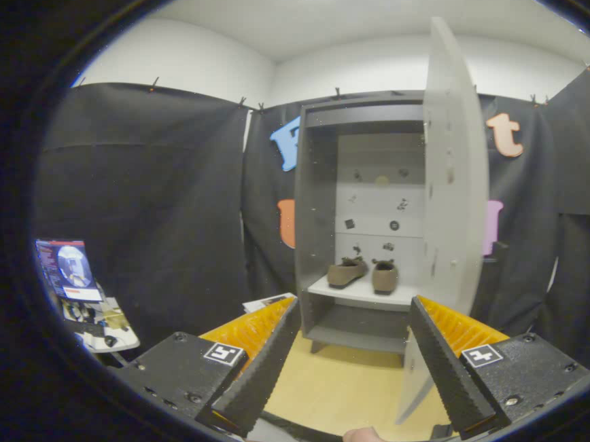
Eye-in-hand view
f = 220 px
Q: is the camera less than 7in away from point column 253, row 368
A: Yes
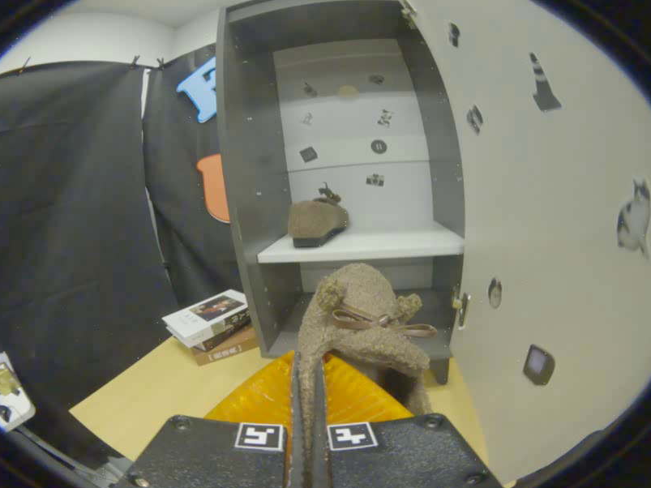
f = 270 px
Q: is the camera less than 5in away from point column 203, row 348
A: No
